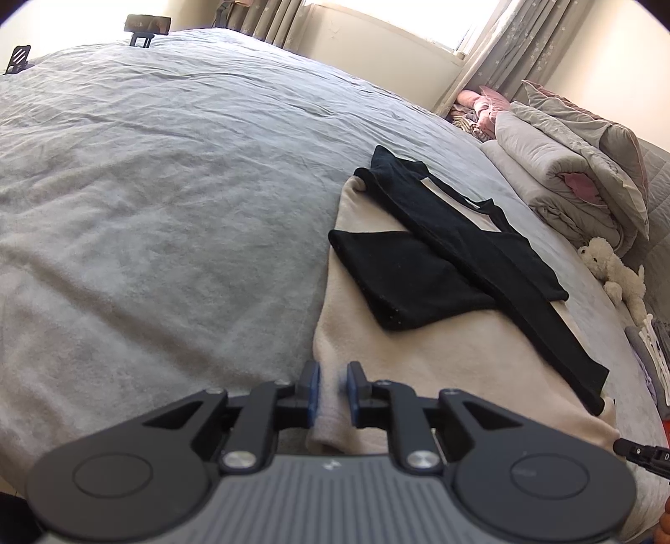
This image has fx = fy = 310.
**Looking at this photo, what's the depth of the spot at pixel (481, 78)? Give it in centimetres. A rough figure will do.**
Depth: 179 centimetres.

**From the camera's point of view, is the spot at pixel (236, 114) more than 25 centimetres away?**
yes

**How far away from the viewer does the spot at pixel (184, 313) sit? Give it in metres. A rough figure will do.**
I'd estimate 0.15 metres.

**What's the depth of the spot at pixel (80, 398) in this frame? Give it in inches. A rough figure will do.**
The depth is 4 inches.

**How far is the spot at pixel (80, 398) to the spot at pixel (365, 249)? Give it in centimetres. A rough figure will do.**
21 centimetres or so.

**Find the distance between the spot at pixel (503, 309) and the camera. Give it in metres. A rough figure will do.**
Roughly 0.28 metres from the viewpoint.

